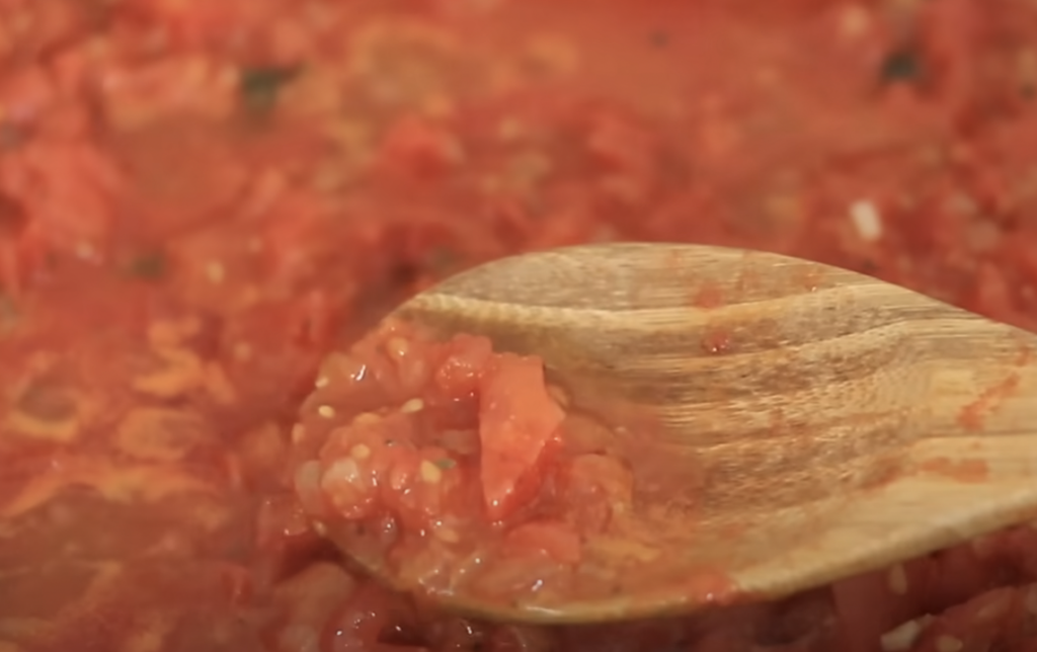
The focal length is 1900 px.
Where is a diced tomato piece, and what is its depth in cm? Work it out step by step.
Pixel: (514, 430)
Edge pixels: (502, 517), (523, 357)
Span in the image = √((523 − 502)² + (517 − 357)²) = 161 px
Actual span ≈ 1.7 cm
Depth = focal length × actual span / span in the image = 1900 × 1.7 / 161 = 20.1 cm
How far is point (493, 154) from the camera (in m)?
0.26
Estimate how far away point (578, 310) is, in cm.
21.5
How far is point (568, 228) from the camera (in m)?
0.25
